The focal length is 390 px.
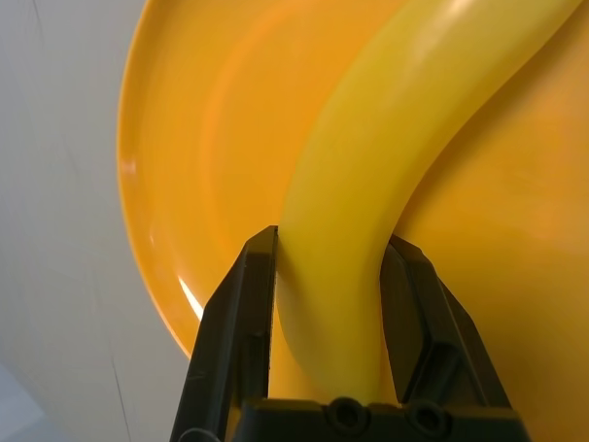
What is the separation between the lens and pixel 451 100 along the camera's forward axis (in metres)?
0.092

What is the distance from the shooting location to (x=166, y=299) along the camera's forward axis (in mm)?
201

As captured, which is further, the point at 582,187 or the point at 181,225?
the point at 181,225

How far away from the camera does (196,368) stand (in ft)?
0.244

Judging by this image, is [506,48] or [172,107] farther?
[172,107]

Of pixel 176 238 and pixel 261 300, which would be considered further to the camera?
pixel 176 238

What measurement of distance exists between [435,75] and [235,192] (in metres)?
0.107

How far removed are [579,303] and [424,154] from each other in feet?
0.210

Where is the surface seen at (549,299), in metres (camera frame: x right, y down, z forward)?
(0.076, 0.024, 0.114)

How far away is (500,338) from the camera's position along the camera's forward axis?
0.412ft

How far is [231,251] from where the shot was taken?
0.601ft

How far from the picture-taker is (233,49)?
159mm

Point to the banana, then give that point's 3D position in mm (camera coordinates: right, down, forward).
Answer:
(373, 182), at (21, -10, 100)

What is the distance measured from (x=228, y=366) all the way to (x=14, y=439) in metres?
0.745

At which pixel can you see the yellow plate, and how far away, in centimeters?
[209, 115], 17.4 centimeters

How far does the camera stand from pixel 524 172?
11.0 centimetres

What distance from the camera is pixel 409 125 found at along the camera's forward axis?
0.094 meters

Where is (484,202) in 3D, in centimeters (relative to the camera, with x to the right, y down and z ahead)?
(5.8, -0.6, 11.7)

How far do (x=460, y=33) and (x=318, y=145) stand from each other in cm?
4.3
